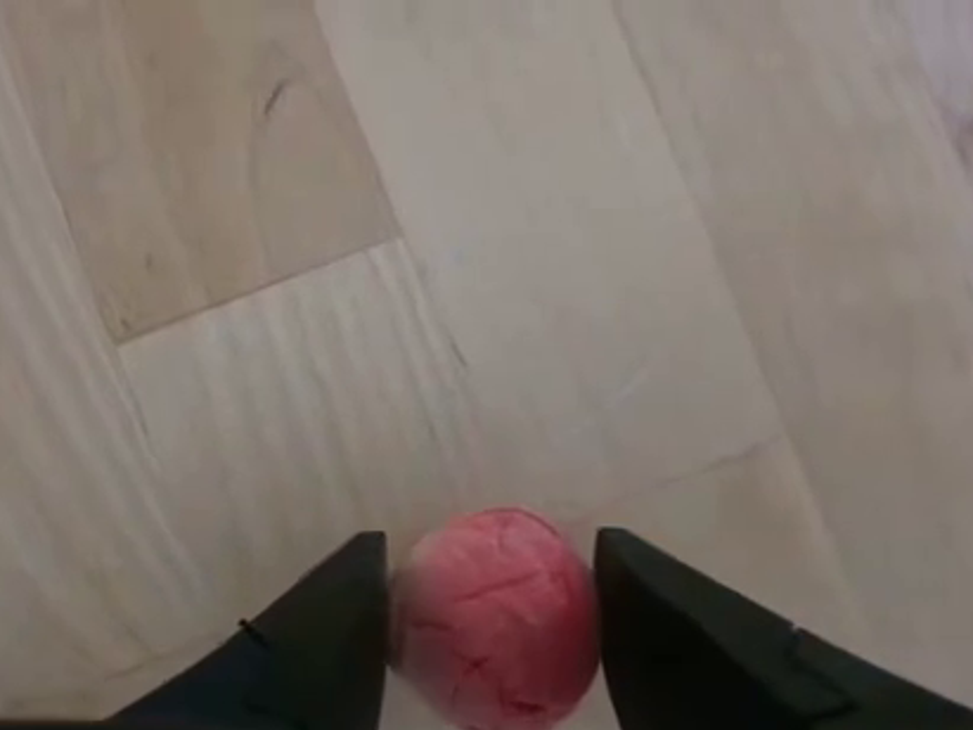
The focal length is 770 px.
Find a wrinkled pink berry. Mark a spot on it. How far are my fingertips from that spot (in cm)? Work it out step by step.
Where the fingertips would meet: pixel (488, 562), depth ≈ 10.9 cm
Wrinkled pink berry: pixel (493, 619), depth ≈ 9.5 cm
Forward = object depth - fingertip depth = 9.5 - 10.9 = -1.4 cm
Right of the fingertips ≈ -0.1 cm
Down from the fingertips ≈ 0.5 cm
Total distance = √(forward² + right² + down²) = √((-1.4)² + (-0.1)² + 0.5²) = 1.5 cm
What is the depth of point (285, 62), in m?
0.122
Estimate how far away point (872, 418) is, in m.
0.125
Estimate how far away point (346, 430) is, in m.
0.119
